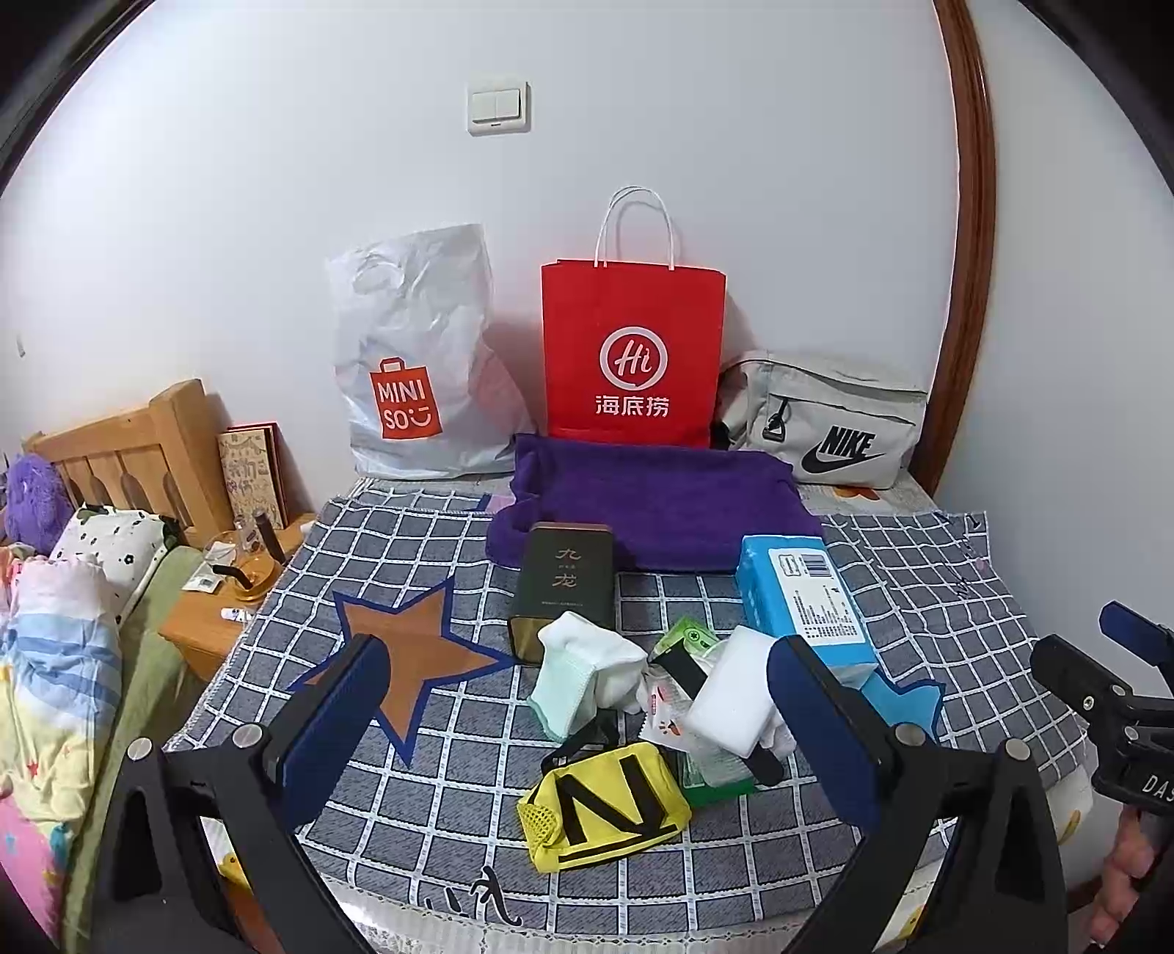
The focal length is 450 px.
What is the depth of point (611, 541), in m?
0.402
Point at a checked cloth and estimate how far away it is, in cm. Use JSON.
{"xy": [411, 800], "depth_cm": 25.3}
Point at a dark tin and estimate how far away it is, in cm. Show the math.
Pixel: (564, 587)
Endpoints: (515, 594), (615, 594)
Size in pixels = 615 - 515 = 100 px
Actual size ≈ 7.8 cm
Distance from the camera = focal length · actual size / size in pixels = 450 · 7.8 / 100 = 35.1 cm
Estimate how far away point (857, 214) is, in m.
0.499
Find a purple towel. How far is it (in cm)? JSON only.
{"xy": [660, 506], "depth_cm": 54.4}
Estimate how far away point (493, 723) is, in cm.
31.1
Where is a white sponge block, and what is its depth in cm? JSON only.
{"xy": [734, 708], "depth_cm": 25.8}
